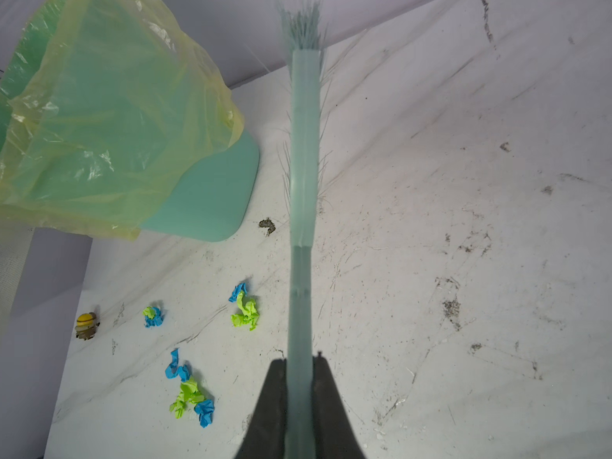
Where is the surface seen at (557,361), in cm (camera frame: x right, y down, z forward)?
(21.2, 10.4, 23.3)

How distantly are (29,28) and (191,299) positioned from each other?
1.278ft

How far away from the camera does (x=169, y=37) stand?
0.254m

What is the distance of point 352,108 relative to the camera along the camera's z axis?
37.7 cm

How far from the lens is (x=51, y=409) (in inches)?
23.01

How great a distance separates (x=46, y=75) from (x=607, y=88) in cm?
48.0

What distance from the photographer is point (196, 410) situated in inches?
14.00

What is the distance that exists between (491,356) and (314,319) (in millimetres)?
180

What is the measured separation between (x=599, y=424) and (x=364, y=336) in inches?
7.31

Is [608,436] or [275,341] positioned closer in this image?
[608,436]

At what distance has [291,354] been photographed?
85mm

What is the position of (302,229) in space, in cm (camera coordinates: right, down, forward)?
(-0.1, 0.0, 9.6)

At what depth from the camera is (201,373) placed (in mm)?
392

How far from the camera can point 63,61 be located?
184mm

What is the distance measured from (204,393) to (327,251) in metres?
0.265

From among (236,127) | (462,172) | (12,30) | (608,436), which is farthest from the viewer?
(12,30)

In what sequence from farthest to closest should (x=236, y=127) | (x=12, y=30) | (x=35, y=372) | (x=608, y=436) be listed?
(x=35, y=372) → (x=12, y=30) → (x=236, y=127) → (x=608, y=436)

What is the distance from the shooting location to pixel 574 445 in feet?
0.718

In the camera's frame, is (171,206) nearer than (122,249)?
Yes

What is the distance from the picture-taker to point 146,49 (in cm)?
23.0

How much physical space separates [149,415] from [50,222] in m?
0.332

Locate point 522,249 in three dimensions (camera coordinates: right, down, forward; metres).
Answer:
(0.206, 0.018, 0.259)

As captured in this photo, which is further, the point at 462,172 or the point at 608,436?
the point at 462,172
